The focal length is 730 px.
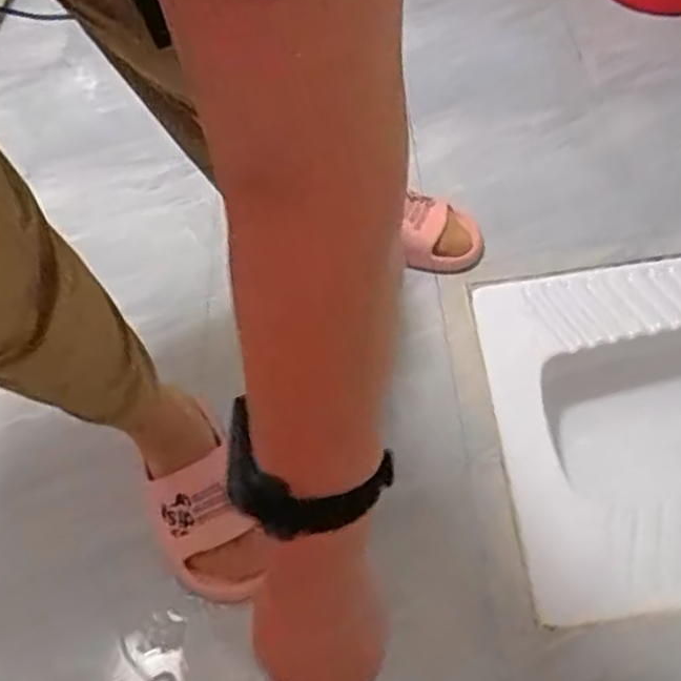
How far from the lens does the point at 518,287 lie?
0.900 metres

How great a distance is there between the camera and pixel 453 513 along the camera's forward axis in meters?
0.747

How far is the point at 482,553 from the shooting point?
71.6 centimetres

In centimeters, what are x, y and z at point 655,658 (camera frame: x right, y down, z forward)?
(29.4, 29.6, 63.3)

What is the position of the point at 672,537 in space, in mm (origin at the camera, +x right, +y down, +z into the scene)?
(340, 202, 696)

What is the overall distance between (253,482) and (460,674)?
16.38 inches

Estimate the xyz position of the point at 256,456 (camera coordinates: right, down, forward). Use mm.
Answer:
(-40, 59, 377)

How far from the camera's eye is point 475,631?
2.260 feet

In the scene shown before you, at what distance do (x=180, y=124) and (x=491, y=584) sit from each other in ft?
1.829

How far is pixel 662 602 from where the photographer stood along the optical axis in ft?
2.178

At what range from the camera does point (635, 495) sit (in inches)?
28.97

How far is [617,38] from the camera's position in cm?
121.6

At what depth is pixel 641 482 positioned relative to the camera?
0.743m

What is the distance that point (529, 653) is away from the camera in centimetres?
65.8
